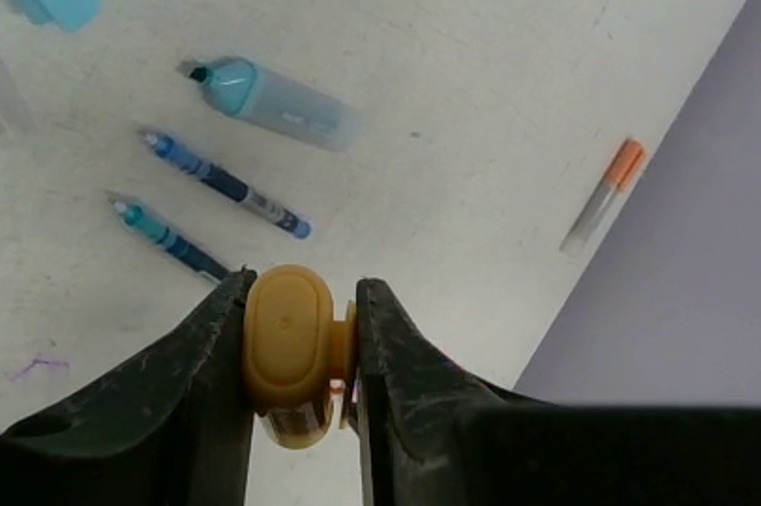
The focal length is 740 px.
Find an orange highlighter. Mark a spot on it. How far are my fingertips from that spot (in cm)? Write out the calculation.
Where the fingertips would meet: at (307, 292), depth ≈ 14.9 cm
Orange highlighter: at (625, 165), depth ≈ 64.9 cm
Ahead = object depth − fingertip depth = 64.9 − 14.9 = 50.0 cm
Right of the fingertips ≈ 26.3 cm
Down from the fingertips ≈ -5.5 cm
Straight-line distance = √(ahead² + right² + down²) = √(50.0² + 26.3² + (-5.5)²) = 56.8 cm
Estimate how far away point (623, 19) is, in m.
0.53
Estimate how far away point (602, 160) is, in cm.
63.6
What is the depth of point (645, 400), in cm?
75.1
